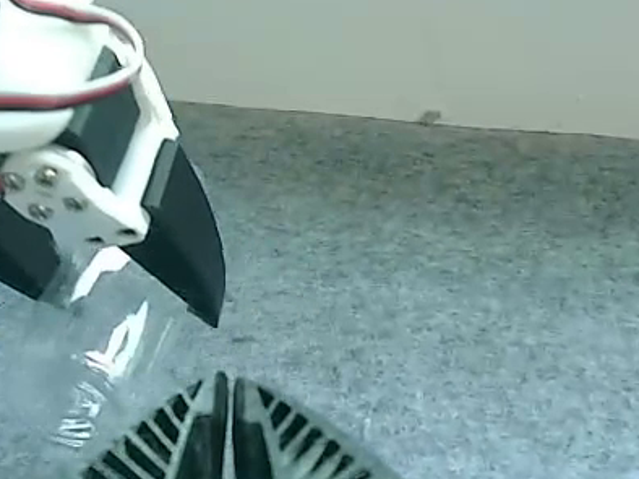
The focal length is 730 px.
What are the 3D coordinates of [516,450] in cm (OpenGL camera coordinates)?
(6.6, -7.1, -25.0)

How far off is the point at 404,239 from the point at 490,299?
0.174 feet

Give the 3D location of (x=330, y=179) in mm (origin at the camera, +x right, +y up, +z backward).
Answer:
(5, 32, -386)

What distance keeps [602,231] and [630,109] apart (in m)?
0.103

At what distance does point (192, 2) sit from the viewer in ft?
1.379

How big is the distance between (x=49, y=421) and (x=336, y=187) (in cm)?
18.7

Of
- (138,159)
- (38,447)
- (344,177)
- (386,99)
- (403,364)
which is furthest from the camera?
(386,99)

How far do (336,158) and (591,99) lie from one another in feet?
0.477

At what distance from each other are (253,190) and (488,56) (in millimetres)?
153

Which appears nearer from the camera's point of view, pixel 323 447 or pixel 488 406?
pixel 323 447

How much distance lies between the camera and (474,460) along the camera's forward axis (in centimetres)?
24.6

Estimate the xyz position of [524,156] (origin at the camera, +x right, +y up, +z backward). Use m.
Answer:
(0.110, 0.045, -0.402)

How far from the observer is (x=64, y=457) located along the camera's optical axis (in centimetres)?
24.1

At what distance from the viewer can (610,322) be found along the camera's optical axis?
30.0cm

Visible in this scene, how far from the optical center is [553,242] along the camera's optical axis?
0.342m

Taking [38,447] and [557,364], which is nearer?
[38,447]

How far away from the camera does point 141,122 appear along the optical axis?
0.567ft

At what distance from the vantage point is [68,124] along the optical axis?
0.142m

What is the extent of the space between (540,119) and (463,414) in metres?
0.225

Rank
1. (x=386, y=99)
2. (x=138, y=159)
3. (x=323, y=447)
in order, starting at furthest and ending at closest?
(x=386, y=99), (x=138, y=159), (x=323, y=447)

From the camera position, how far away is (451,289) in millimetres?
316

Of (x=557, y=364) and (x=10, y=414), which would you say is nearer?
(x=10, y=414)

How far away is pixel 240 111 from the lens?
0.446 meters
